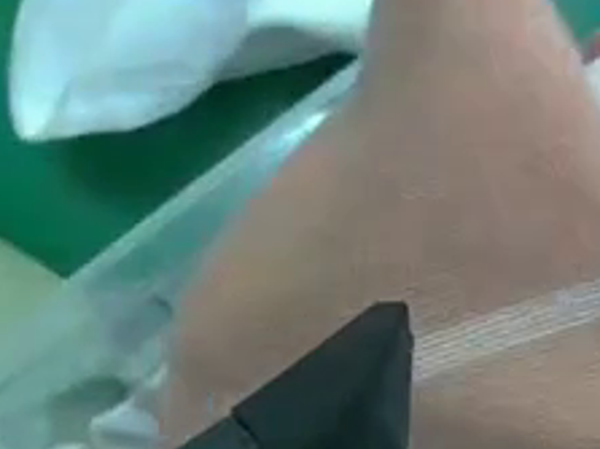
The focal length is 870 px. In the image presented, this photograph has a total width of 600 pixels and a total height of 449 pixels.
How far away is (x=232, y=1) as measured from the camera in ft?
0.936

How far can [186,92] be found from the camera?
294mm

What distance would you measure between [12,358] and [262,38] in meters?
0.128

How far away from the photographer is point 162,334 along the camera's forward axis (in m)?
0.299

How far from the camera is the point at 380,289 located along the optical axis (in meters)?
0.177

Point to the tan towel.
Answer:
(493,380)

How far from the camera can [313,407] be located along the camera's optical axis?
77mm

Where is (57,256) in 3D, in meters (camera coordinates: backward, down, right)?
(-0.339, 0.011, -0.085)

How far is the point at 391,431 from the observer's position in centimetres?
9.1

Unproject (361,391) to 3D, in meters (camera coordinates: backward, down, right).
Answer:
(-0.080, 0.015, 0.006)

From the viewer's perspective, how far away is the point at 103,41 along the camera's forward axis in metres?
0.296

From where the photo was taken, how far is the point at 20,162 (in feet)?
1.140
